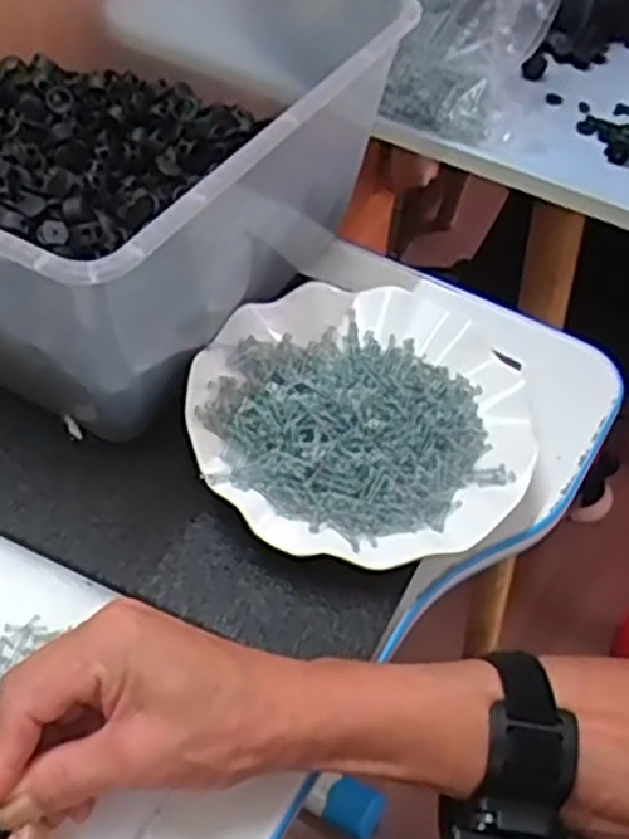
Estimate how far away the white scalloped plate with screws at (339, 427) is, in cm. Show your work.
Endpoints: (185, 427), (532, 427)
True span ~ 18.8 cm
Apparent span = 532 - 185 = 347 px
Focal length ~ 890 px
Depth = focal length * true span / apparent span = 890 * 18.8 / 347 = 48.2 cm
